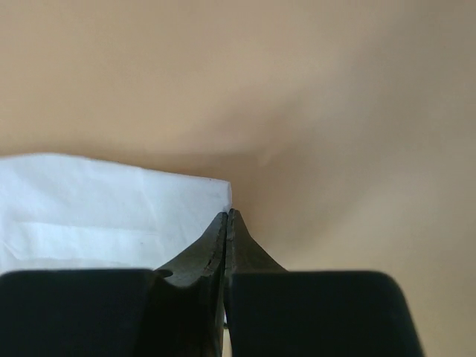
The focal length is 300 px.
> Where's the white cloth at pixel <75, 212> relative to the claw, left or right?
Left.
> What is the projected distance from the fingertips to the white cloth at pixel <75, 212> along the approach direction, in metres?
0.018 m.
